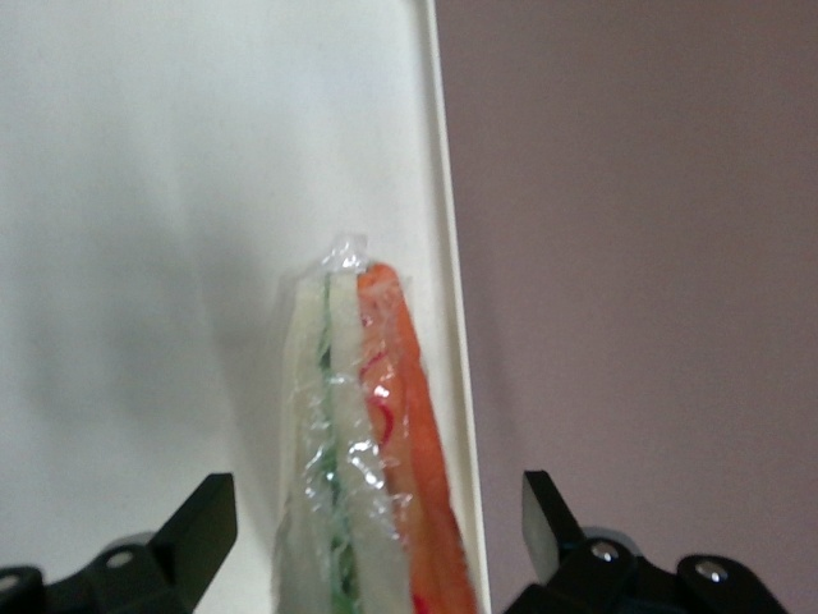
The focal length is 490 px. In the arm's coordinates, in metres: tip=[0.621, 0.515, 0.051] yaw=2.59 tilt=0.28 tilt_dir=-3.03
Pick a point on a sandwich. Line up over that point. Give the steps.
Sandwich: pixel (364, 448)
Spot straight below the gripper: (383, 476)
Gap right in the picture ≈ -0.006 m
Gap up in the picture ≈ 0.012 m
Picture right, in the arm's axes = (cos(yaw), sin(yaw)) = (cos(2.59), sin(2.59)) = (-0.852, 0.524)
Picture up, in the arm's axes = (-sin(yaw), cos(yaw)) = (-0.524, -0.852)
Move = gap right × picture right + gap up × picture up = -0.006 × (-0.852, 0.524) + 0.012 × (-0.524, -0.852) = (-0.001, -0.013) m
New position = tip + move = (0.621, 0.515) + (-0.001, -0.013) = (0.620, 0.502) m
Distance to move = √((-0.001)² + (-0.013)²) = 0.013 m
Already lined up (within 0.02 m)? 0.013 < 0.02, so yes
